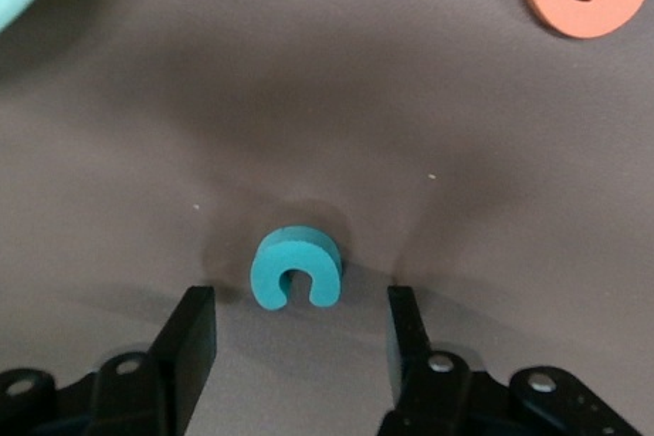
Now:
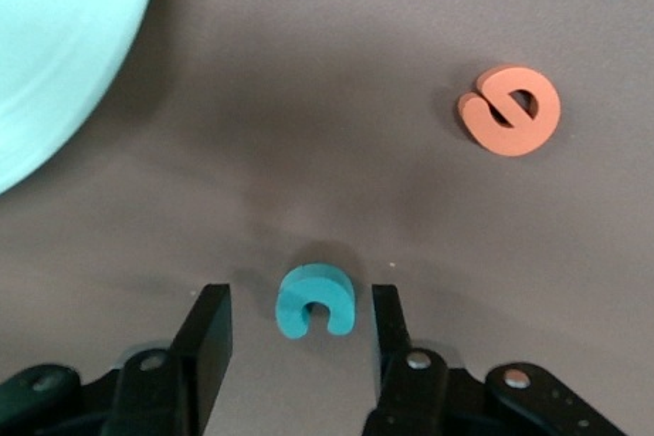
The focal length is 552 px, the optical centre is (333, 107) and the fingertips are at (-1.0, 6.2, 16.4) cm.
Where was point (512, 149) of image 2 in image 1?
[589, 30]
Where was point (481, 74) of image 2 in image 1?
out of view
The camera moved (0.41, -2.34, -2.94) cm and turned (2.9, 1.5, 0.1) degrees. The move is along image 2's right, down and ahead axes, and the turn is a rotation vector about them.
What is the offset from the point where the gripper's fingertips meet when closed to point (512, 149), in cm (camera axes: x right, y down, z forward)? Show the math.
In image 1: (589, 30)
Lens distortion: small
With the camera's turn undone = (589, 30) rotated by (-2.9, -1.5, -0.1) degrees = (570, 59)
Shift in y = 59 − 149 = -90 px
Pixels from centre = 59 − 107 = -48 px
Depth = (focal length × move down − pixels from centre × move ahead) ÷ shift = (552 × (-2.34) − (-48) × (-2.94)) ÷ (-90) = (-1291.68 − 141.12) ÷ (-90) = -1432.8 ÷ (-90) = 15.9 cm
Right of the camera = (x − centre x) × depth ÷ focal length = (512 − 333) × 15.9 ÷ 552 = 5.2 cm
Down from the camera = (y − centre y) × depth ÷ focal length = (149 − 107) × 15.9 ÷ 552 = 1.2 cm
From the fingertips = (right, down, depth) − fingertips = (5.2, 1.2, 15.9) − (-1.0, 6.2, 16.4) = (6.2, -5.0, -0.5) cm
Between the fingers? no
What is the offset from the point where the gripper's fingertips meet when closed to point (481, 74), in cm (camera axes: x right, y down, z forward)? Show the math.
In image 1: out of view, so can't triangulate
Depth by eye ≈ 15.7 cm
Right of the camera = (x − centre x) × depth ÷ focal length = (481 − 333) × 15.7 ÷ 552 = 4.2 cm
Down from the camera = (y − centre y) × depth ÷ focal length = (74 − 107) × 15.7 ÷ 552 = -0.9 cm
From the fingertips = (right, down, depth) − fingertips = (4.2, -0.9, 15.7) − (-1.0, 6.2, 16.4) = (5.2, -7.1, -0.7) cm
Between the fingers? no
